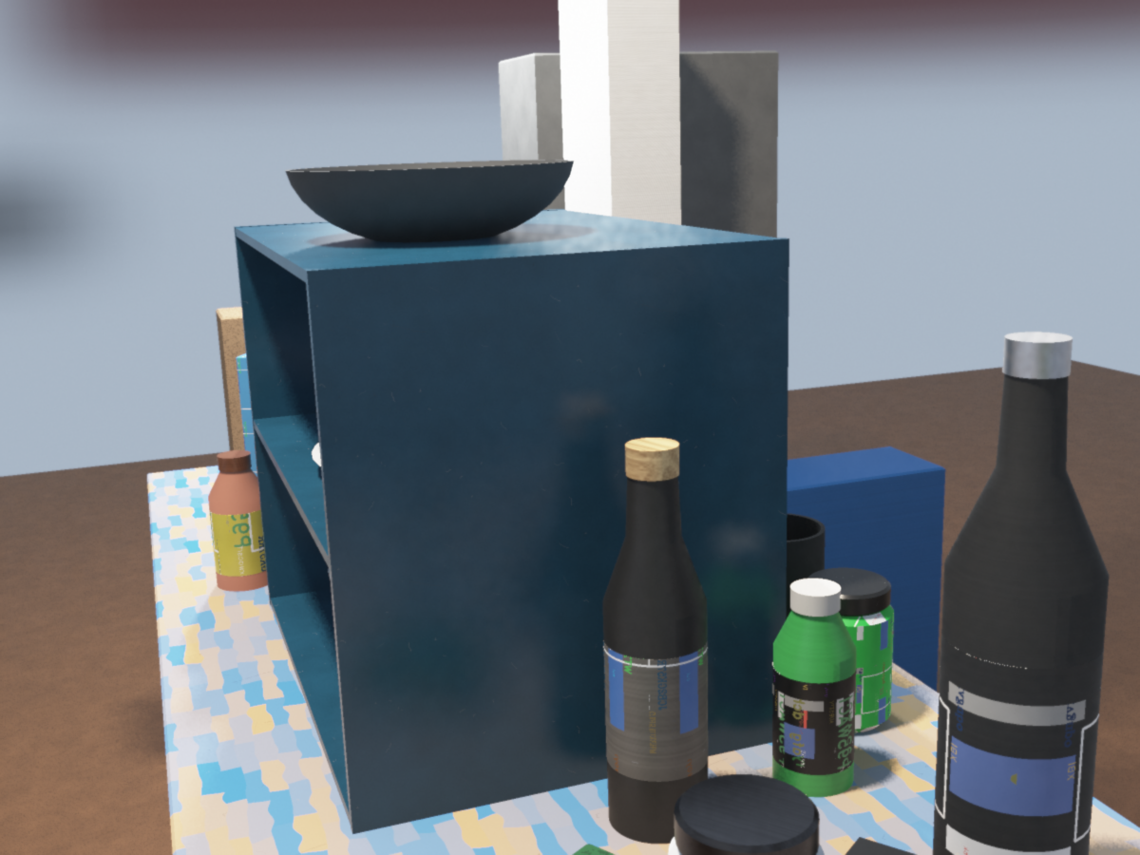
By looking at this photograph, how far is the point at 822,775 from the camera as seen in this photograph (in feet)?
2.466

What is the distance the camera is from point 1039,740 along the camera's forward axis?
58.5 cm

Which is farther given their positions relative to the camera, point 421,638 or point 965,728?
point 421,638

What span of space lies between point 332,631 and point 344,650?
32.3cm

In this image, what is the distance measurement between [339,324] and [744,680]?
35.5 centimetres

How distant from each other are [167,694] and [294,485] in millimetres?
211

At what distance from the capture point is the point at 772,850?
44.9 cm

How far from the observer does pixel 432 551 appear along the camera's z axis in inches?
28.02

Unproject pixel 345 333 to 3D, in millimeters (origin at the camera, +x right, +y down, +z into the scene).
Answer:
(-122, -51, 668)

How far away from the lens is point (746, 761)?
80.1cm

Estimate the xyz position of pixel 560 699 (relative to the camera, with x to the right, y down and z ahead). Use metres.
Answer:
(-0.006, 0.169, 0.761)

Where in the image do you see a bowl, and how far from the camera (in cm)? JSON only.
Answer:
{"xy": [431, 197], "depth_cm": 76.2}

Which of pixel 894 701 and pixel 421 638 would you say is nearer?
pixel 421 638

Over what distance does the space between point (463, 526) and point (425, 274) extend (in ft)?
0.487

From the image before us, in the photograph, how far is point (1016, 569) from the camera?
0.574m

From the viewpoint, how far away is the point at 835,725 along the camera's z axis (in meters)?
0.745

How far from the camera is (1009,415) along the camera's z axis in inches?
22.88
